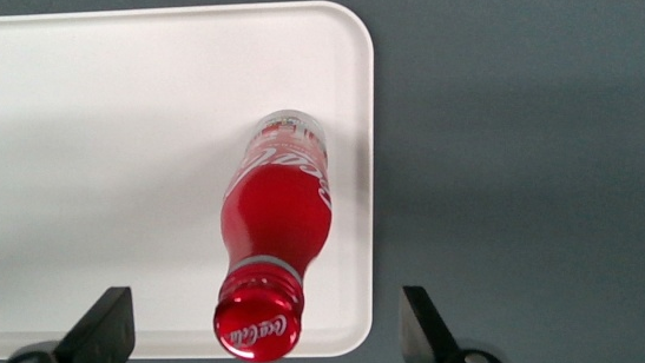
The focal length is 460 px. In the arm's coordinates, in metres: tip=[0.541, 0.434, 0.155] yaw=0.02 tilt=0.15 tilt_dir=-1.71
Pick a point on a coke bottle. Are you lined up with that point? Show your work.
Coke bottle: at (275, 211)
Spot straight below the gripper: (262, 295)
Gap right in the picture ≈ 0.002 m
Gap up in the picture ≈ 0.016 m
Picture right, in the arm's axes = (cos(yaw), sin(yaw)) = (cos(0.02), sin(0.02)) = (1.000, 0.020)
Picture up, in the arm's axes = (-sin(yaw), cos(yaw)) = (-0.020, 1.000)
Move = gap right × picture right + gap up × picture up = 0.002 × (1.000, 0.020) + 0.016 × (-0.020, 1.000) = (0.002, 0.016) m
New position = tip + move = (0.541, 0.434) + (0.002, 0.016) = (0.543, 0.450) m
Length of the move = √(0.002² + 0.016²) = 0.016 m
Lined up (within 0.02 m)? 0.016 < 0.02, so yes
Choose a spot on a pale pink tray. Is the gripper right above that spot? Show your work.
Pale pink tray: at (85, 152)
Spot straight below the gripper: (262, 295)
Gap right in the picture ≈ -0.140 m
Gap up in the picture ≈ 0.001 m
Picture right, in the arm's axes = (cos(yaw), sin(yaw)) = (cos(0.02), sin(0.02)) = (1.000, 0.020)
Picture up, in the arm's axes = (-sin(yaw), cos(yaw)) = (-0.020, 1.000)
Move = gap right × picture right + gap up × picture up = -0.140 × (1.000, 0.020) + 0.001 × (-0.020, 1.000) = (-0.140, -0.002) m
New position = tip + move = (0.541, 0.434) + (-0.140, -0.002) = (0.401, 0.432) m
Length of the move = √((-0.140)² + (-0.002)²) = 0.140 m
Lined up (within 0.02 m)? 0.140 ≥ 0.02, so no
